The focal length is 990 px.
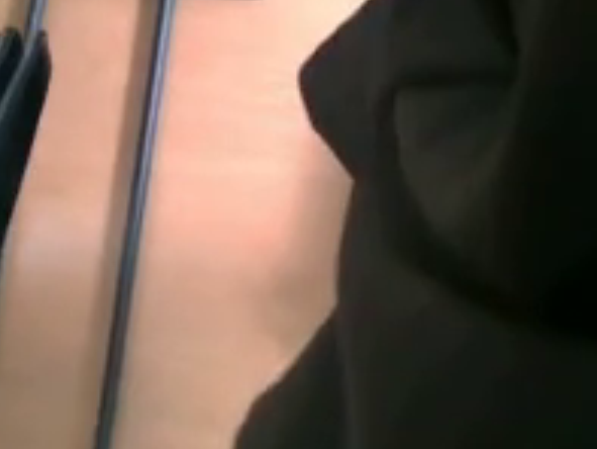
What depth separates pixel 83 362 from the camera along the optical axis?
1226 mm

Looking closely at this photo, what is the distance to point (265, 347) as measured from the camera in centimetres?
121.3

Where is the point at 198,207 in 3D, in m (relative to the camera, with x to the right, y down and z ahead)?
(-0.124, -0.024, 1.225)

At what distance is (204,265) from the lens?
122.3 centimetres

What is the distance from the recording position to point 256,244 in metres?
1.220

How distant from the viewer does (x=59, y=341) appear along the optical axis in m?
1.229

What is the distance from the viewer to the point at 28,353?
4.040 feet

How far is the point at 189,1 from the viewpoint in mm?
1230

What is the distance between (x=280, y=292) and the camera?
121.7 centimetres

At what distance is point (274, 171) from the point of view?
1.221m
